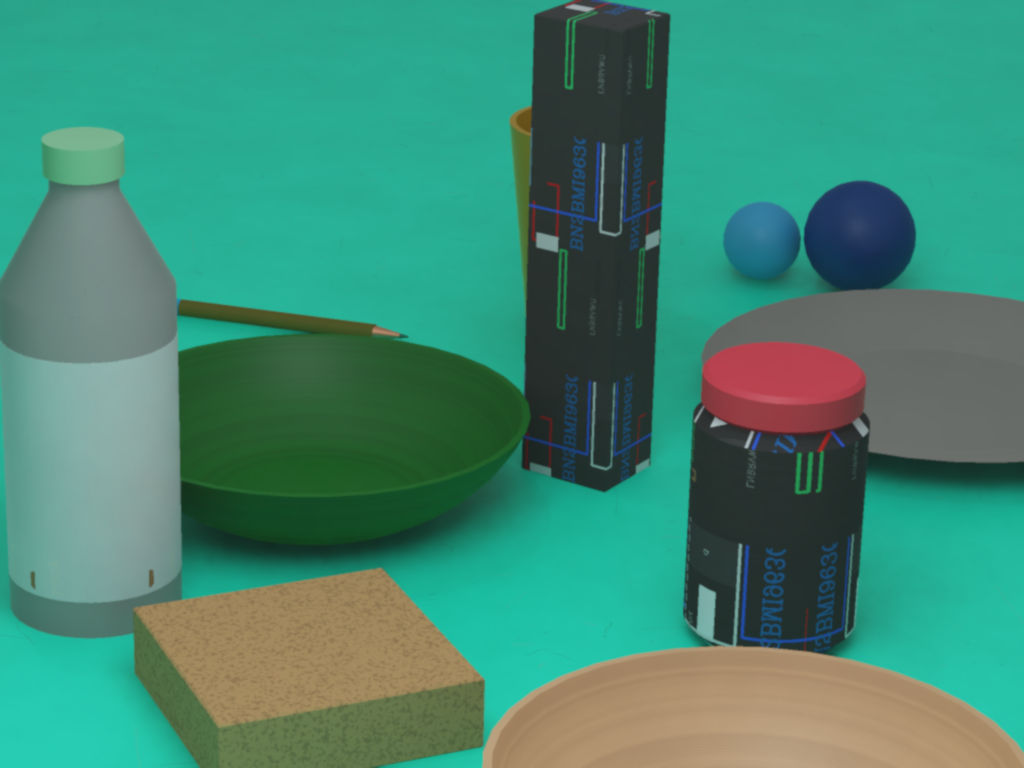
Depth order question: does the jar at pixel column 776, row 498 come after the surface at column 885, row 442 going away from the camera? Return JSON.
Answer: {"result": false}
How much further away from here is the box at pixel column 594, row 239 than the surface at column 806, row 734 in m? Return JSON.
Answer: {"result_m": 0.21}
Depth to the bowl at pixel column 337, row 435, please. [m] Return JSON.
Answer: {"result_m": 1.29}
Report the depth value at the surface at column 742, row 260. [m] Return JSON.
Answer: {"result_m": 1.51}
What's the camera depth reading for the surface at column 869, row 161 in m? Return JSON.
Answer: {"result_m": 1.72}
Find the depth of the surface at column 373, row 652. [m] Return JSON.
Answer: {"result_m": 1.06}
